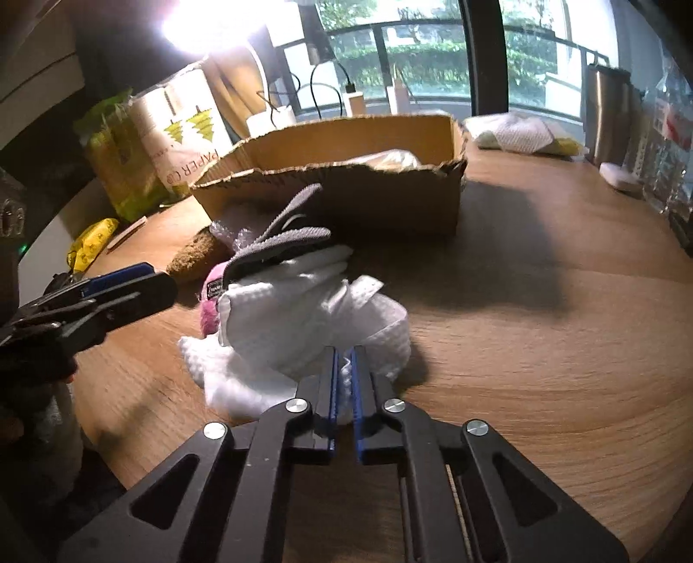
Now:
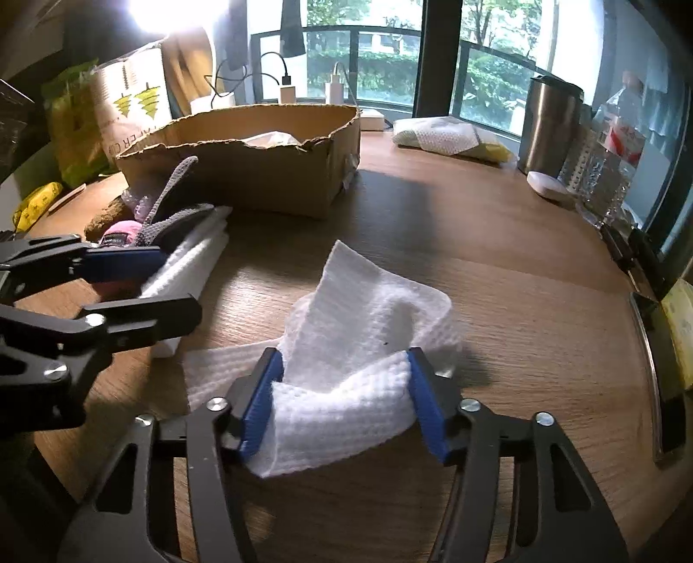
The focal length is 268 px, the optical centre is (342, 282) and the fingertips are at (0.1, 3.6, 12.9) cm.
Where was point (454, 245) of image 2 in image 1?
[570, 255]
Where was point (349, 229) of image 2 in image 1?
[478, 247]
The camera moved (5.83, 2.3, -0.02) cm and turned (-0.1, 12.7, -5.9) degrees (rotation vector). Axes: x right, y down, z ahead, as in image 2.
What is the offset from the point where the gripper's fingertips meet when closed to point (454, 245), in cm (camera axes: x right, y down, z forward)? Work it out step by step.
Match in image 1: (570, 255)
Lens distortion: noticeable, but triangulation still works here
With the camera's turn undone = (570, 255) rotated by (0.1, -12.7, 5.9) degrees = (484, 276)
Disparity in y = 276 − 245 = 31 px
Pixels from centre = 276 − 282 = -6 px
Depth = (focal length × move down − pixels from centre × move ahead) / disparity = (268 × 2.3 − (-6) × (-0.02)) / 31 = (616.4 − 0.12) / 31 = 616.28 / 31 = 19.9 cm
Right of the camera ≈ 9.0 cm
Down from the camera ≈ -3.0 cm
Offset = (right, down, depth) − fingertips = (9.0, -3.0, 19.9) − (0.1, 3.6, 12.9) = (8.9, -6.6, 7.0) cm
Between the fingers? no
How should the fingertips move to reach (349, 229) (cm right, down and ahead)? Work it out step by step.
Match in image 1: (478, 247)
Lens distortion: too large to triangulate
Depth by eye ≈ 20.0 cm
Right of the camera = (x − centre x) × depth / focal length = (349 − 342) × 20.0 / 268 = 0.5 cm
Down from the camera = (y − centre y) × depth / focal length = (229 − 282) × 20.0 / 268 = -4.0 cm
Offset = (right, down, depth) − fingertips = (0.5, -4.0, 20.0) − (0.1, 3.6, 12.9) = (0.4, -7.6, 7.1) cm
Between the fingers? no
